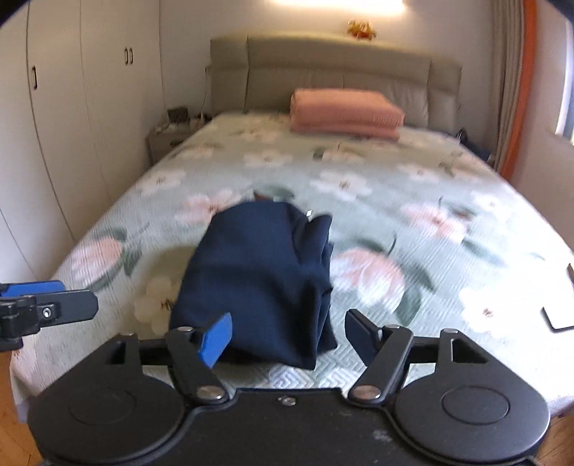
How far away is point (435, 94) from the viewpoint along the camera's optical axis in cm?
155.3

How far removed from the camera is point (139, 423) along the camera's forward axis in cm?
4.0

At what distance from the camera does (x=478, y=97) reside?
158.0cm

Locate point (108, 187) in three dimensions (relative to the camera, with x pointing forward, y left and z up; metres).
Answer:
(1.431, 1.209, 0.419)

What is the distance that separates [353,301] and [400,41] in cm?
209.5

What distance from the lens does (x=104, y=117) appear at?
124.0cm

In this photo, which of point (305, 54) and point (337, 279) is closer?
point (337, 279)

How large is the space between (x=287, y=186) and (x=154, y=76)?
74.47 inches

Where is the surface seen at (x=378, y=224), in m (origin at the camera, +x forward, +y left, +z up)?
(0.664, -0.226, 0.067)

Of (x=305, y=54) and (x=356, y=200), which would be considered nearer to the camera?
(x=356, y=200)

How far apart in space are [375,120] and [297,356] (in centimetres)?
136.4

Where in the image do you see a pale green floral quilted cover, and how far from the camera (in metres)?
(448, 172), 1.037 metres

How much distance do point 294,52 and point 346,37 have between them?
0.41 m

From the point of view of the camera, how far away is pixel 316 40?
1427 millimetres

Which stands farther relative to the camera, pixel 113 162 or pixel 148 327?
pixel 113 162

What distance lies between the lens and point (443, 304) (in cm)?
46.0

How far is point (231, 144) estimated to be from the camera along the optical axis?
1147 mm

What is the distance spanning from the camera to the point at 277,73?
1581 mm
